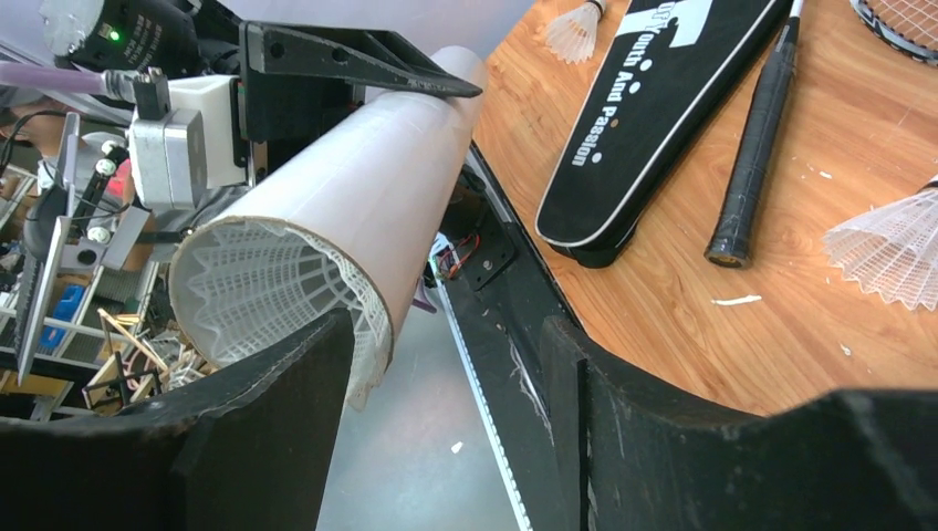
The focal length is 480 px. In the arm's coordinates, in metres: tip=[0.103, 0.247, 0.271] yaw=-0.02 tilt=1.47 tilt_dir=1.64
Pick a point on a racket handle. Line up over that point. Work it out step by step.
Racket handle: pixel (728, 249)
Spot straight below the gripper: (732, 442)
Error right in the image ≈ 0.040 m
Error up in the image ≈ 0.122 m
Image right, in the arm's axes = (cos(yaw), sin(yaw)) = (cos(-0.02), sin(-0.02)) = (1.000, -0.020)
Image up, in the arm's axes = (-sin(yaw), cos(yaw)) = (0.020, 1.000)
Move = error right × image right + error up × image up = 0.040 × (1.000, -0.020) + 0.122 × (0.020, 1.000) = (0.042, 0.121) m
New position = tip + move = (0.103, 0.247) + (0.042, 0.121) = (0.145, 0.368) m
Distance to move = √(0.042² + 0.121²) = 0.128 m
Lined up to begin with (within 0.02 m)? 0.128 ≥ 0.02, so no
